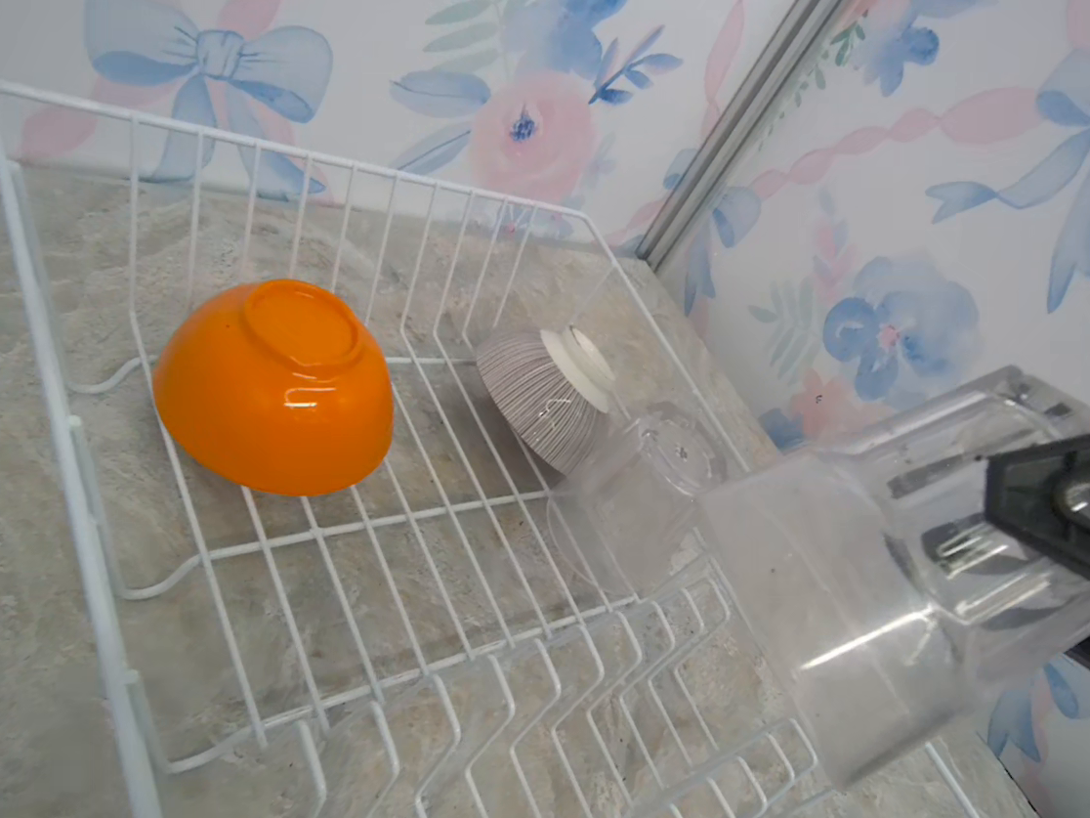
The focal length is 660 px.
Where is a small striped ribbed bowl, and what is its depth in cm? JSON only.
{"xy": [544, 370], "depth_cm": 41.6}
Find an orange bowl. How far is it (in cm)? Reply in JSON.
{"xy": [271, 383], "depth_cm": 30.4}
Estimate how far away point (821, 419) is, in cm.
73.5
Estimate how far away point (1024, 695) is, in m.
0.633
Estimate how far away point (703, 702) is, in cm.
43.5
